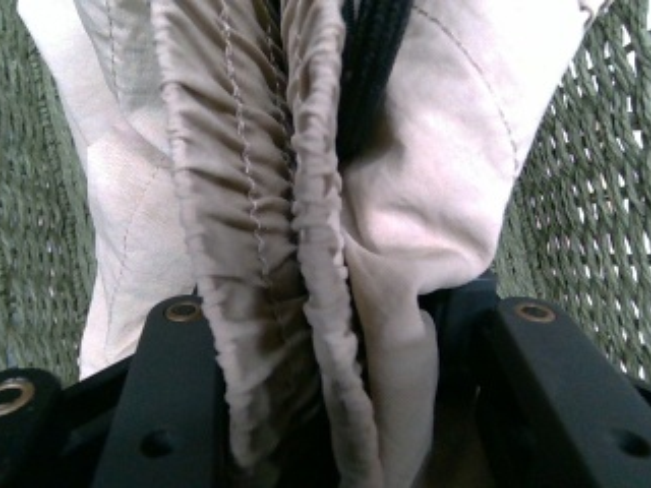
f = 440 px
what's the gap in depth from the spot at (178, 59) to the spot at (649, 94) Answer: about 9.0 centimeters
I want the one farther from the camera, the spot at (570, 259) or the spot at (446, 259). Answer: the spot at (570, 259)
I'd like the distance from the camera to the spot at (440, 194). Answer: about 7.3 centimeters
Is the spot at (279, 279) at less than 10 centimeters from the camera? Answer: yes
